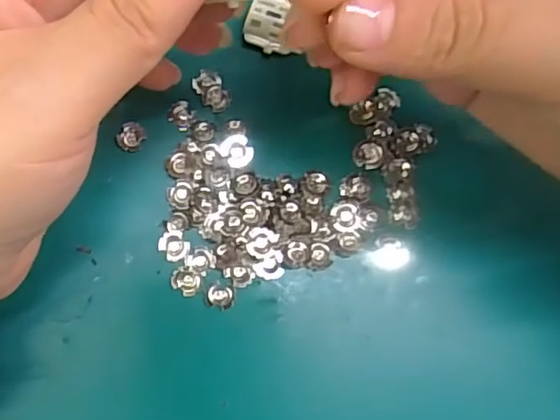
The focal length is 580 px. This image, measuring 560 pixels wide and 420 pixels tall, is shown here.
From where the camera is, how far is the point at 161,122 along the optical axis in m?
0.221

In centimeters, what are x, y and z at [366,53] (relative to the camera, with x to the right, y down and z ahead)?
(1.8, -3.6, 14.5)

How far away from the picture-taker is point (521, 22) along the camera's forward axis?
0.135 m

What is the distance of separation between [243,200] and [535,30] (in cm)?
10.2

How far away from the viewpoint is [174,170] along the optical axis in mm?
207

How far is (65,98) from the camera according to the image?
11.7 cm

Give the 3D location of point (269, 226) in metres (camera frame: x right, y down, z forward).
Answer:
(-0.005, 0.006, 0.207)

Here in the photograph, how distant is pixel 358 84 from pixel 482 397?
17.2 cm

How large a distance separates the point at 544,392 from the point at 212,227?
0.157 metres

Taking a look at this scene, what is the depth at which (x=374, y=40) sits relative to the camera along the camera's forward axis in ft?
0.471

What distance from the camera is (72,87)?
0.386 feet

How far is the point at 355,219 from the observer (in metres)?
0.215

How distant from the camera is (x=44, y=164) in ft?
0.386

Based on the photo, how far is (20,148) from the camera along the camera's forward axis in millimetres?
113

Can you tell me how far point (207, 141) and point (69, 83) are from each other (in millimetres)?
97

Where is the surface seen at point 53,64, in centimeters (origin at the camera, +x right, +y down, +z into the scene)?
(-4.8, -3.1, 11.5)

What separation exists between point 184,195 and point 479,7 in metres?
0.109
